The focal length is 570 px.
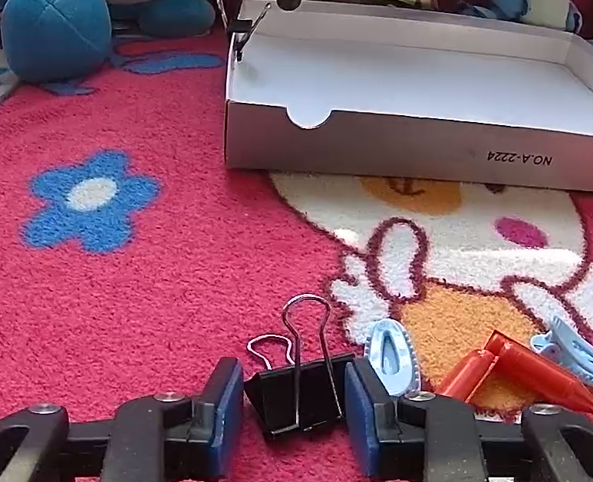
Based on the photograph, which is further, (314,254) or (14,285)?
(314,254)

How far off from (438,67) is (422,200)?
0.658 feet

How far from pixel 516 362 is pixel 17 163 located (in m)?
0.251

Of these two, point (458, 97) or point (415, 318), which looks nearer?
point (415, 318)

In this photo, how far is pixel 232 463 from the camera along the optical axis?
0.153m

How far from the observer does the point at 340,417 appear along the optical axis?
0.540 ft

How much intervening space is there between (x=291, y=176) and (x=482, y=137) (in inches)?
3.75

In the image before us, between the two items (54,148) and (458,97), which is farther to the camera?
(458,97)

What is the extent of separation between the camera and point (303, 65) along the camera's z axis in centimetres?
39.3

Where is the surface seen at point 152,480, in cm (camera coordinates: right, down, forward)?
(-2.0, 3.4, 7.5)

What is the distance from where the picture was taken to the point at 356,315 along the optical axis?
204 mm

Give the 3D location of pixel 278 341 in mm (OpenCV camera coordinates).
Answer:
(-6, 34, 192)

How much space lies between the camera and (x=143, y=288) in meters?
0.207

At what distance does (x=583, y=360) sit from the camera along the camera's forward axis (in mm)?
179

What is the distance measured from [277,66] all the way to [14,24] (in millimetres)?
181

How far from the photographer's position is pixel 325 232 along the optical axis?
243mm

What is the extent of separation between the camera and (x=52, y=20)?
0.321 metres

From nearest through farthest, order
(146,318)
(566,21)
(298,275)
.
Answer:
(146,318), (298,275), (566,21)

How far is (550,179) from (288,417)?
0.657 feet

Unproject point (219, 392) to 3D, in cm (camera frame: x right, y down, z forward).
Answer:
(-1.7, 3.3, 12.2)

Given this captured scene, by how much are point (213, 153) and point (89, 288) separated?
0.112 meters

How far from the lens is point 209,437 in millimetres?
100

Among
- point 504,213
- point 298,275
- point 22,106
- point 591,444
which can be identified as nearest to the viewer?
point 591,444
